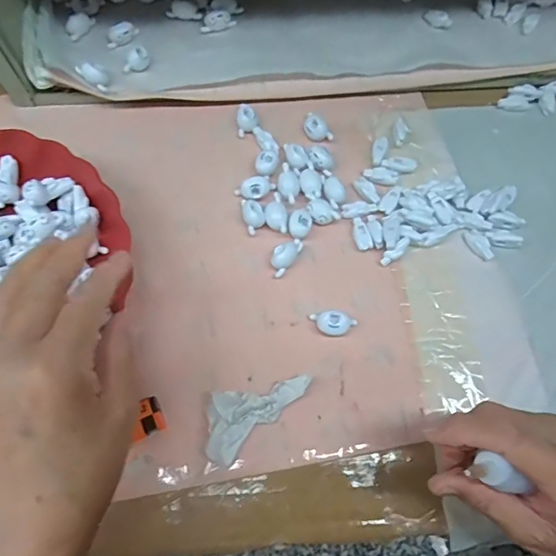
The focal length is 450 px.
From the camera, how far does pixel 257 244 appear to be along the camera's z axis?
35.8cm

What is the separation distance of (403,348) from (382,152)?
0.172 metres

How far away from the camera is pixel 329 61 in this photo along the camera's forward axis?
0.415 meters

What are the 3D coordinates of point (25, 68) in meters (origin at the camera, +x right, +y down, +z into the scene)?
(-0.216, -0.179, 0.383)

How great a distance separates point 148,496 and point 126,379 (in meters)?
0.104

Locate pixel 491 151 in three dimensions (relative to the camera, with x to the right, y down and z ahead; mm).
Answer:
(191, -113, 400)

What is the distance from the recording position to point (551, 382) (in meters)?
0.322

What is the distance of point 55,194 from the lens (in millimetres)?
343

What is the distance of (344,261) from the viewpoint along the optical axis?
0.358 meters

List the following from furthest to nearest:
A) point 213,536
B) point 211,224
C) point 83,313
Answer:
point 211,224 > point 213,536 > point 83,313

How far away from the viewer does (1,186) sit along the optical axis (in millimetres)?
359

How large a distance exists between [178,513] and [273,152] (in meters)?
0.282

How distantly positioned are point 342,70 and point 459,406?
1.004ft

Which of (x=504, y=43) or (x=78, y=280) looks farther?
(x=504, y=43)

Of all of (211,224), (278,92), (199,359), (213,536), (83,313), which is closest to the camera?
(83,313)

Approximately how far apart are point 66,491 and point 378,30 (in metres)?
0.449

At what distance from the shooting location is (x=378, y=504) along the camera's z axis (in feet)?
0.964

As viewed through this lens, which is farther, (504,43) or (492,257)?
(504,43)

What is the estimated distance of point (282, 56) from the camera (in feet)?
1.361

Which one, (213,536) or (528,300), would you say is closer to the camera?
(213,536)

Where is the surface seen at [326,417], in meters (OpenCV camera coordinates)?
(0.034, 0.097, 0.312)

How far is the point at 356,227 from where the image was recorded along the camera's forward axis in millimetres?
362

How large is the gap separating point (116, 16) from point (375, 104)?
0.264 metres
